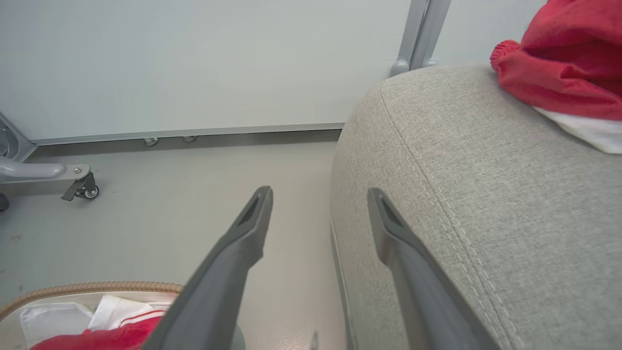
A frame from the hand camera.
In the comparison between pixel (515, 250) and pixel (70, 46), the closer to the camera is pixel (515, 250).
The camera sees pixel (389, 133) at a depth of 22.0 cm.
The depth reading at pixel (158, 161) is 64.7 cm.
